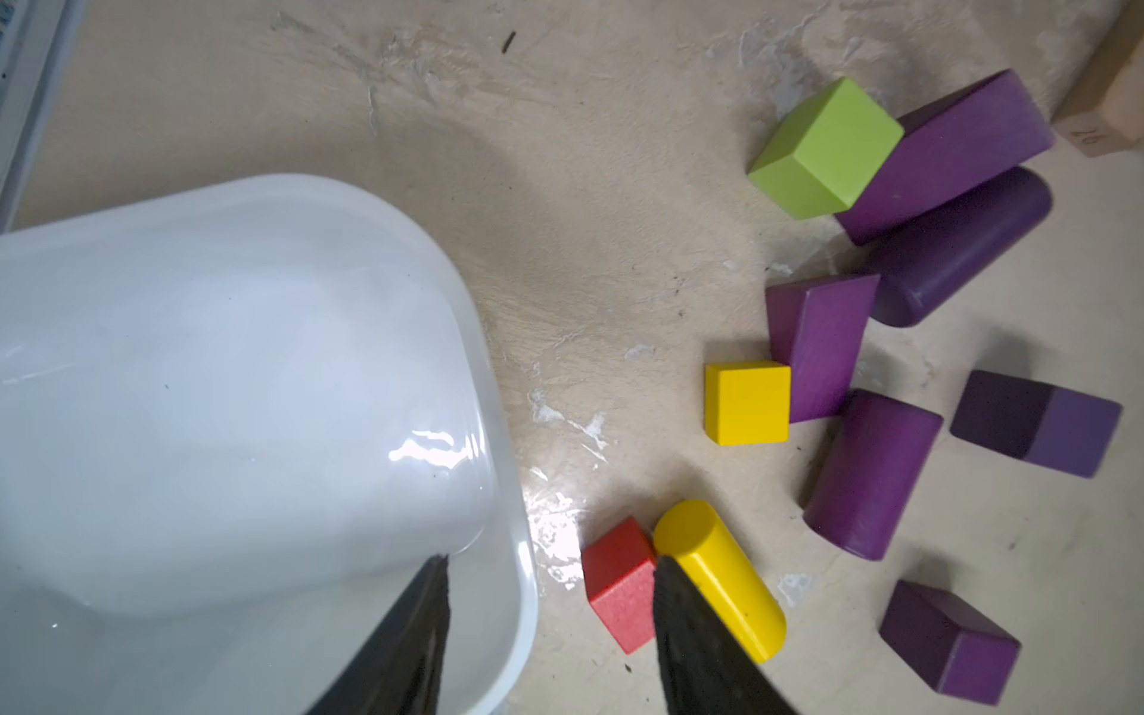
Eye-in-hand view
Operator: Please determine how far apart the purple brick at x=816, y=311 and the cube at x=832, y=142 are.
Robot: Estimated: 5.5 cm.
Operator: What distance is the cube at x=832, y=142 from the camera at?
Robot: Maybe 13.7 cm.
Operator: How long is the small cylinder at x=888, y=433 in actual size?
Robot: 5.9 cm or so.
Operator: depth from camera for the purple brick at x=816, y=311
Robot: Maybe 15.2 cm.
